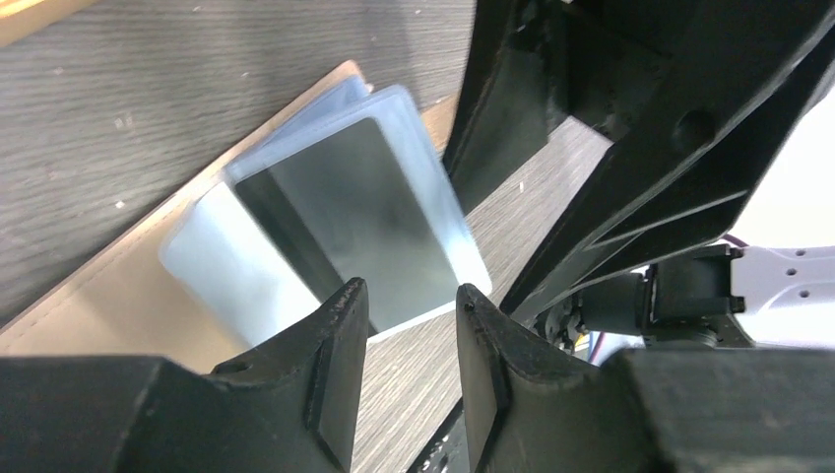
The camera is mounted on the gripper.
To slide the pale sleeve located at (222, 271) toward the centre of the photo, which side of it should I push, left or right?
left

In the camera image, the dark card located at (359, 211) is present on which side of the pale sleeve located at (222, 271): right or left?
right

